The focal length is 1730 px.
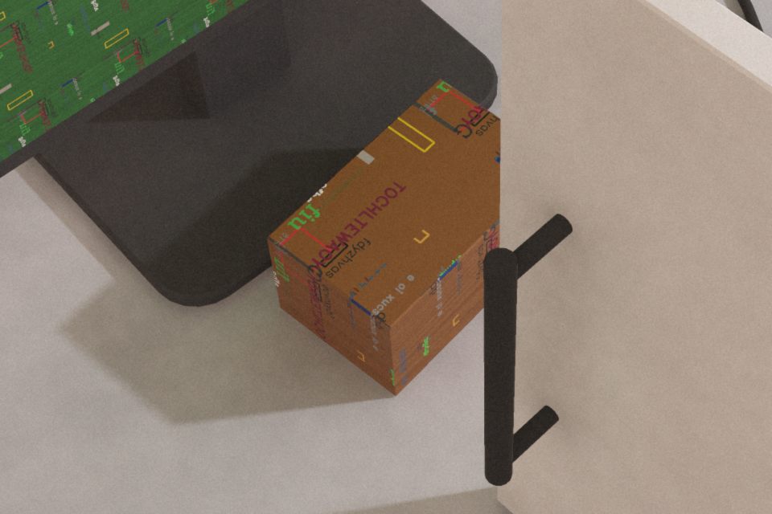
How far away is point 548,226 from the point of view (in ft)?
1.856

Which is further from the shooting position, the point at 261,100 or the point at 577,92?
the point at 261,100

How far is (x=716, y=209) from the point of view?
49.3cm

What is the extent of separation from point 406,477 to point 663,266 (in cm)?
30.0

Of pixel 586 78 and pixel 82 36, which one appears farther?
pixel 82 36

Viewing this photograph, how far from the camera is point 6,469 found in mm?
823

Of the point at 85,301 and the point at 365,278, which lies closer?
the point at 365,278

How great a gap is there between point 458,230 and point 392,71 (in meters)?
0.155

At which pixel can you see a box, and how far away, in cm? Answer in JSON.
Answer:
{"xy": [398, 239], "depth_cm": 80.5}

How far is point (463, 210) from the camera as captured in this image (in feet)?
2.664

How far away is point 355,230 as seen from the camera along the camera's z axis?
809 millimetres

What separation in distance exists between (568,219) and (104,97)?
33.6cm

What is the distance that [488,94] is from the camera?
91.8cm

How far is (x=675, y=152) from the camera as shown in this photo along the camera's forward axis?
0.491m

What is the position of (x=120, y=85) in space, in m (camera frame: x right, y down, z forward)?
(-0.128, -0.083, 0.834)

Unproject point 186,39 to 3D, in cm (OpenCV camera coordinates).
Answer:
(-9.7, -10.6, 84.4)

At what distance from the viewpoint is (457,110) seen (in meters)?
0.844

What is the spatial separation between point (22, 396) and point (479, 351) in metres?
0.223
